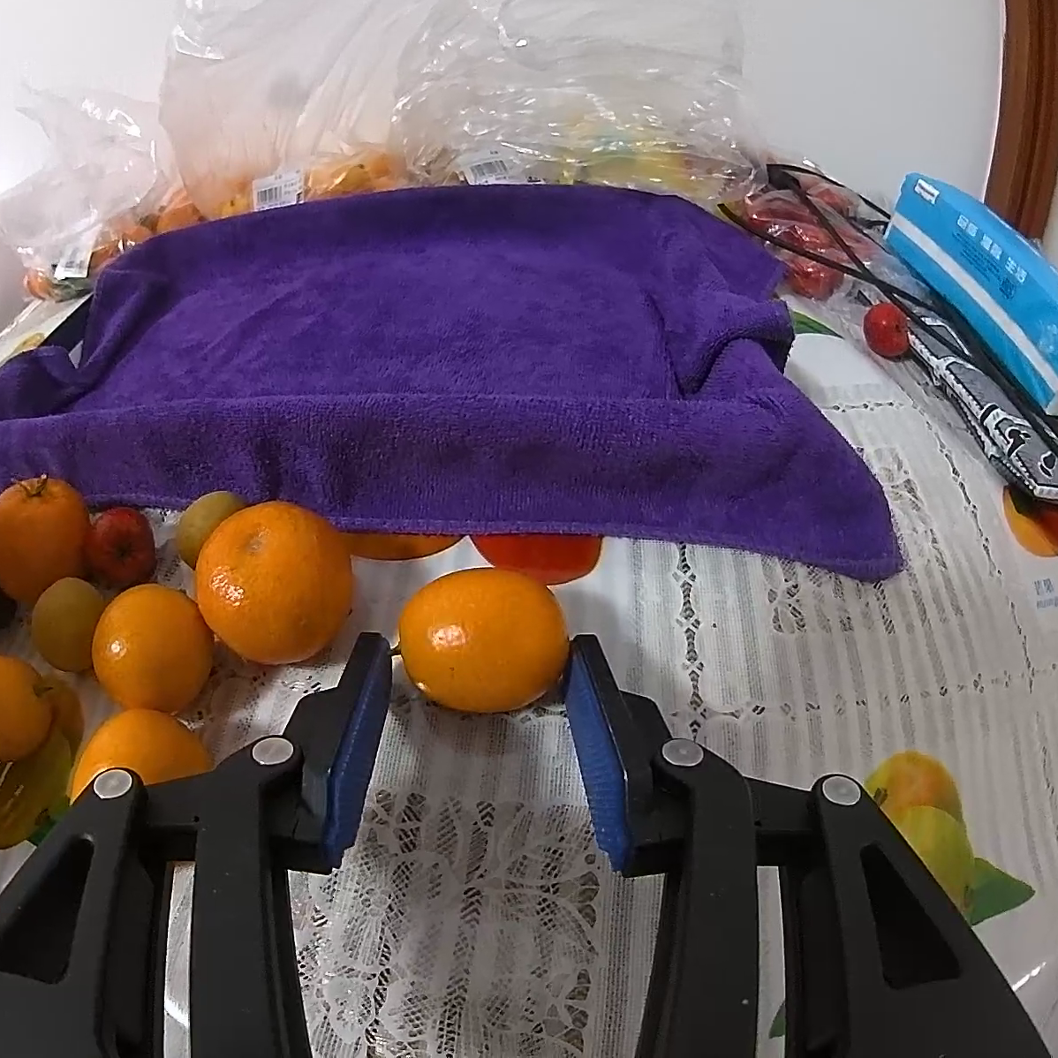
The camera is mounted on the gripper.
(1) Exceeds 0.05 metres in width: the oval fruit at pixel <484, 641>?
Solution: No.
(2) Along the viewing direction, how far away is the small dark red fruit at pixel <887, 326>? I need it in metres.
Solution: 0.198 metres.
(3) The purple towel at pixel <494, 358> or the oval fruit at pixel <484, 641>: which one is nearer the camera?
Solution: The oval fruit.
